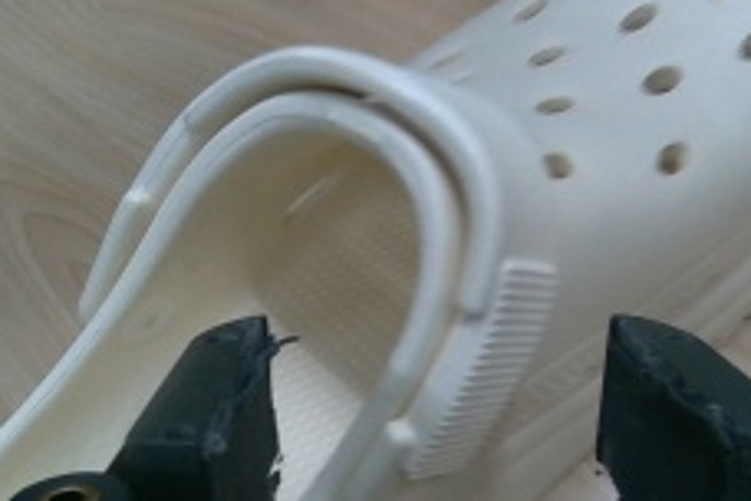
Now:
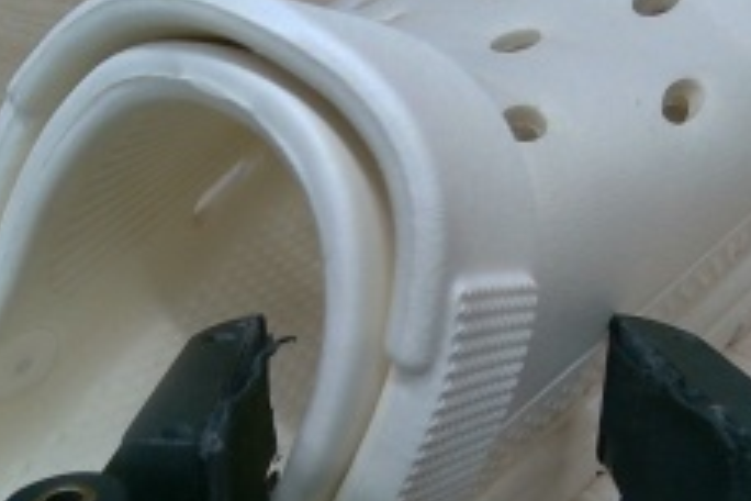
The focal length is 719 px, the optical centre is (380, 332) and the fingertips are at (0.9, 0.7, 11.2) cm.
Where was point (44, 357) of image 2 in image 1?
[165, 317]
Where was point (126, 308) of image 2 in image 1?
[228, 285]
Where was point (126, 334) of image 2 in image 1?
[223, 307]
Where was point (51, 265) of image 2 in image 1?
[187, 243]
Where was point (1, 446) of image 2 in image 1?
[118, 387]
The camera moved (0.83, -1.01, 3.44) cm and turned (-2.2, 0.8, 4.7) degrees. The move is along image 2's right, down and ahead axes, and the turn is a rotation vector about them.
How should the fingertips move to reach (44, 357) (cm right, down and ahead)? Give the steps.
Same point in image 1: (165, 317)
Lens distortion: small
Without the rotation = (165, 317) rotated by (2.2, -0.8, -4.7) degrees = (152, 307)
Disparity in x = 152 - 44 = 108 px
Pixels from centre = 152 - 380 = -228 px
Depth = (focal length × move right - pixels from centre × move ahead) / disparity = (719 × 0.83 - (-228) × 3.44) / 108 = (596.77 - (-784.32)) / 108 = 1381.09 / 108 = 12.8 cm
Right of the camera = (x - centre x) × depth / focal length = (44 - 380) × 12.8 / 719 = -6.0 cm
Down from the camera = (y - centre y) × depth / focal length = (357 - 332) × 12.8 / 719 = 0.4 cm
Offset = (right, down, depth) - fingertips = (-6.0, 0.4, 12.8) - (0.9, 0.7, 11.2) = (-6.9, -0.3, 1.6) cm
Between the fingers? no
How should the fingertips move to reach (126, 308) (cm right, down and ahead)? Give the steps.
Same point in image 1: (228, 285)
Lens distortion: small
Without the rotation = (228, 285) rotated by (2.2, -0.8, -4.7) degrees = (213, 270)
Disparity in x = 213 - 126 = 87 px
Pixels from centre = 213 - 380 = -167 px
Depth = (focal length × move right - pixels from centre × move ahead) / disparity = (719 × 0.83 - (-167) × 3.44) / 87 = (596.77 - (-574.48)) / 87 = 1171.25 / 87 = 13.5 cm
Right of the camera = (x - centre x) × depth / focal length = (126 - 380) × 13.5 / 719 = -4.8 cm
Down from the camera = (y - centre y) × depth / focal length = (308 - 332) × 13.5 / 719 = -0.5 cm
Offset = (right, down, depth) - fingertips = (-4.8, -0.5, 13.5) - (0.9, 0.7, 11.2) = (-5.7, -1.2, 2.3) cm
Between the fingers? no
